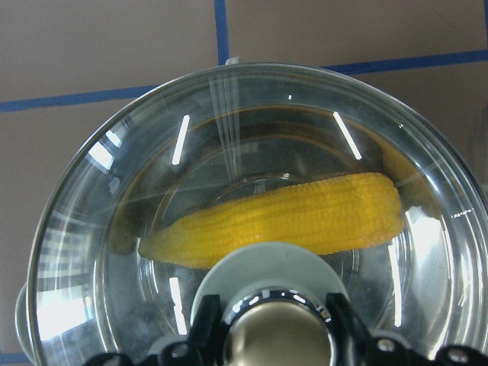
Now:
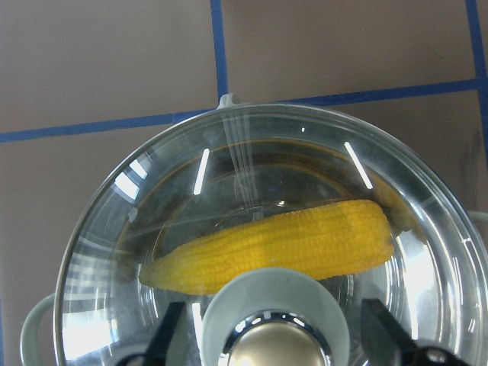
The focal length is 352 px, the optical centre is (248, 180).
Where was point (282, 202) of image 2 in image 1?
[287, 174]
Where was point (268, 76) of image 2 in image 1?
[271, 44]
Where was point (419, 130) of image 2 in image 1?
[428, 102]
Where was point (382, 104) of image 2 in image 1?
[390, 75]
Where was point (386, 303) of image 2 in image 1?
[391, 278]
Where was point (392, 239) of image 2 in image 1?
[402, 213]
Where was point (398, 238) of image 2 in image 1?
[407, 213]
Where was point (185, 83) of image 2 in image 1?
[184, 51]
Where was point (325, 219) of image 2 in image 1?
[333, 192]
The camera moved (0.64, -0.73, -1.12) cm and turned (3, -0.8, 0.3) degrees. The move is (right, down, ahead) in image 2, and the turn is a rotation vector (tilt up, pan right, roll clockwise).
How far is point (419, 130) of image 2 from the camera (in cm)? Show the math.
Same point in image 1: (428, 102)
Lens distortion: small
With the camera's turn undone = (428, 102) rotated by (-3, 0.8, -0.3) degrees = (432, 120)
Disparity in x = 432 - 419 = 13 px
Pixels from centre = 432 - 248 = 184 px
Depth = (focal length × move right - pixels from centre × move ahead) / disparity = (352 × 0.64 - 184 × (-1.12)) / 13 = (225.28 - (-206.08)) / 13 = 431.36 / 13 = 33.2 cm
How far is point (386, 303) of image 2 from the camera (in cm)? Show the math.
Same point in image 1: (391, 278)
Lens distortion: small
With the camera's turn undone = (391, 278) rotated by (-3, 0.8, -0.3) degrees = (400, 298)
Disparity in x = 400 - 386 = 14 px
Pixels from centre = 400 - 248 = 152 px
Depth = (focal length × move right - pixels from centre × move ahead) / disparity = (352 × 0.64 - 152 × (-1.12)) / 14 = (225.28 - (-170.24)) / 14 = 395.52 / 14 = 28.3 cm
